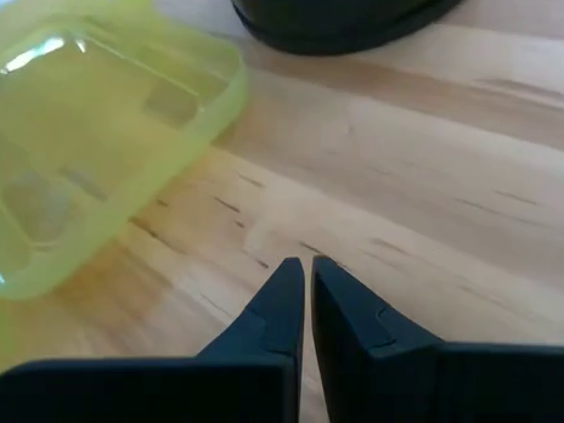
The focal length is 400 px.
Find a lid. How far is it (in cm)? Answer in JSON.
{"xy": [311, 20], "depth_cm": 16.6}
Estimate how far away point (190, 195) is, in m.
0.168
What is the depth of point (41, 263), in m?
0.163
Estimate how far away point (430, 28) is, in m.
0.166
